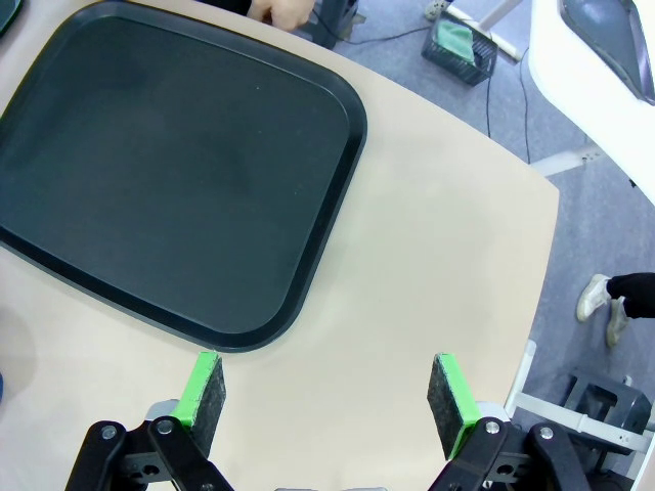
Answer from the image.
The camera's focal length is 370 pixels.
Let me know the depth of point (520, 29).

The depth is 61.3 in.

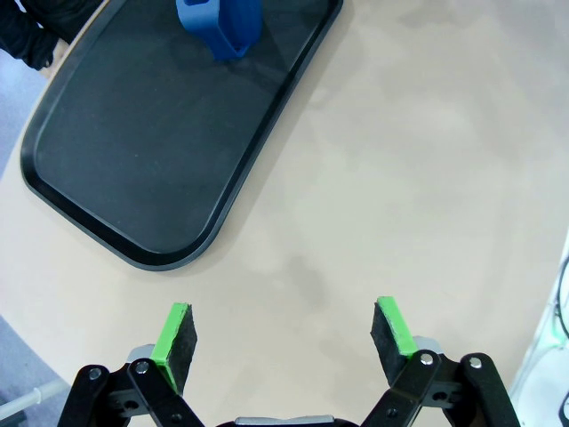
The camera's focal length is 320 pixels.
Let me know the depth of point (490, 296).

The depth is 9.2 in.

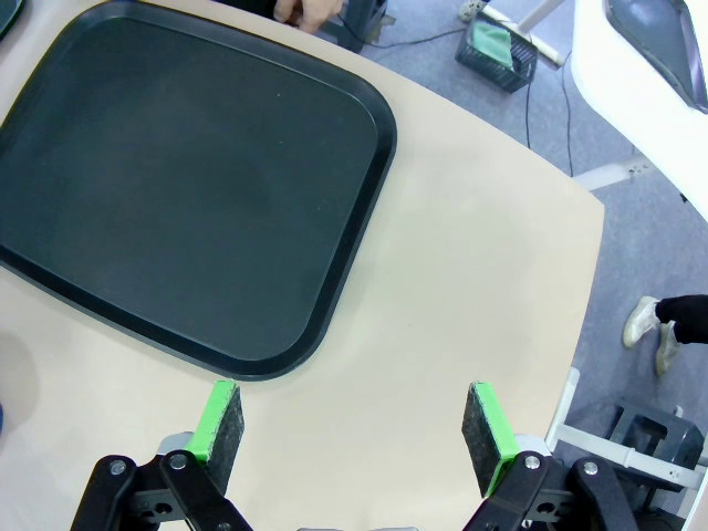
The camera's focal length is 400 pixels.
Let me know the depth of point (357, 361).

The depth is 12.6 in.

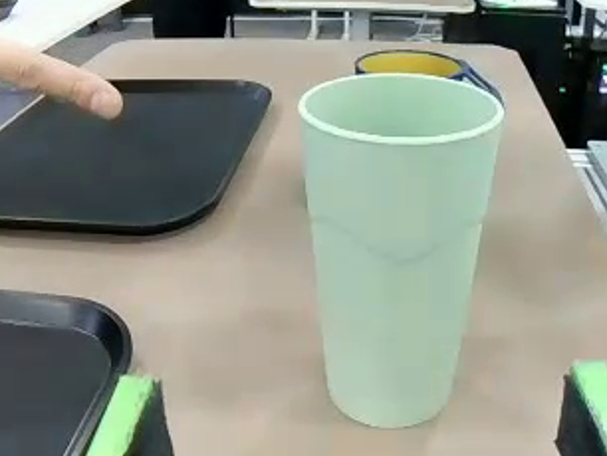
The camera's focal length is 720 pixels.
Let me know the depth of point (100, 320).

The depth is 16.5 in.

